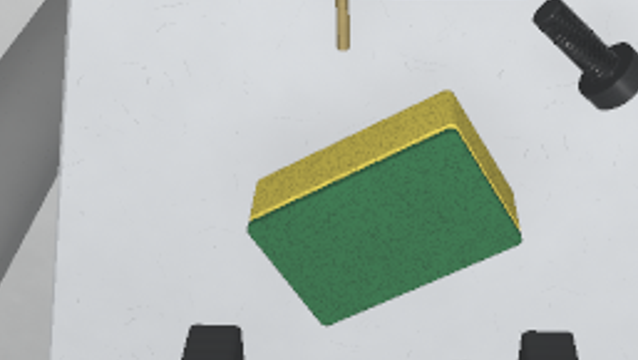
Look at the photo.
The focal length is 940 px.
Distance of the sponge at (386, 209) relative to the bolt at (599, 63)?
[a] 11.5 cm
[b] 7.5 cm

[a]

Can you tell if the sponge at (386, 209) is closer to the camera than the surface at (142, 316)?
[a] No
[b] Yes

[b]

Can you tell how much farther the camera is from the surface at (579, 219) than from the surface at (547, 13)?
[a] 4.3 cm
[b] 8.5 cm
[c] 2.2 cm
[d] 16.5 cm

[b]

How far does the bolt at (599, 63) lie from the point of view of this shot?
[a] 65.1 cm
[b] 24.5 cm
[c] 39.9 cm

[c]

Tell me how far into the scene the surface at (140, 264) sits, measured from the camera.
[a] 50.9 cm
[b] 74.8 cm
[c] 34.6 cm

[a]

